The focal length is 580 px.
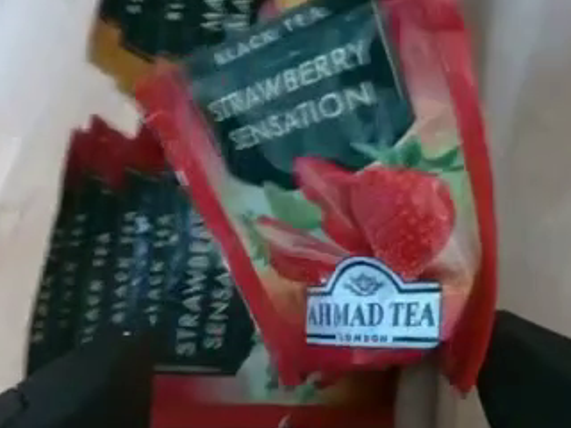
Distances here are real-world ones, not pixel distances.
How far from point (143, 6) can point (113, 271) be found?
6.4 centimetres

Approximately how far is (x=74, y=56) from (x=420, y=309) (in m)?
0.203

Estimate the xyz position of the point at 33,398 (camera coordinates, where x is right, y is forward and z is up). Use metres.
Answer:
(-0.031, 0.069, -0.023)

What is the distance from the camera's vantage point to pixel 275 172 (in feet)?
0.343

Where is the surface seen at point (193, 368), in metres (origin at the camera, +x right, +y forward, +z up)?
(-0.018, 0.114, -0.031)

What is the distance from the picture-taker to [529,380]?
8.7cm

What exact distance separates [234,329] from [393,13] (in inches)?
2.61

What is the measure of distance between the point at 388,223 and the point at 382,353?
0.071 ft

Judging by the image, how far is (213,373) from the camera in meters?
0.114

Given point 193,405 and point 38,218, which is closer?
point 193,405

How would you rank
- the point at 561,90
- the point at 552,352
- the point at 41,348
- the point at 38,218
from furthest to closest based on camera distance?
the point at 38,218 > the point at 561,90 > the point at 41,348 > the point at 552,352

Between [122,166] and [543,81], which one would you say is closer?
[122,166]

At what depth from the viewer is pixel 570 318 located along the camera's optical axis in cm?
15.3

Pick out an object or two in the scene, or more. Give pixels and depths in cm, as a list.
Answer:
- red sachet (339, 184): 10.1 cm

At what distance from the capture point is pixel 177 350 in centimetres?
11.4

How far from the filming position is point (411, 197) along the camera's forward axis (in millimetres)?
97

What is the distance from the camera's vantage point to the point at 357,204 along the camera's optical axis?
10.0cm

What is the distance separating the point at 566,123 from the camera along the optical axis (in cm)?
16.6
